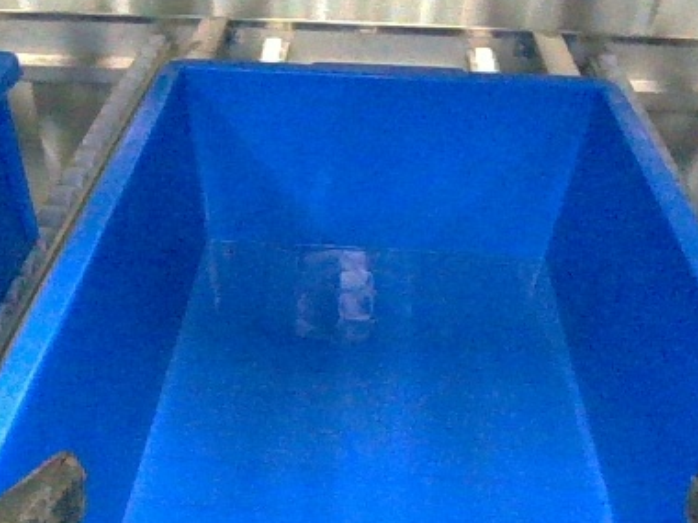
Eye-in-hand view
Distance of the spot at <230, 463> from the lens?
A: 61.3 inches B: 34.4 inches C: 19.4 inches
C
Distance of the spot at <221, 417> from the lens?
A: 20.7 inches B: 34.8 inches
A
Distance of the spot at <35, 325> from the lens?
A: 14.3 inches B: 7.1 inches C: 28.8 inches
A
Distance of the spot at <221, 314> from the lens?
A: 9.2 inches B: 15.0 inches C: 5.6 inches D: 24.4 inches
D
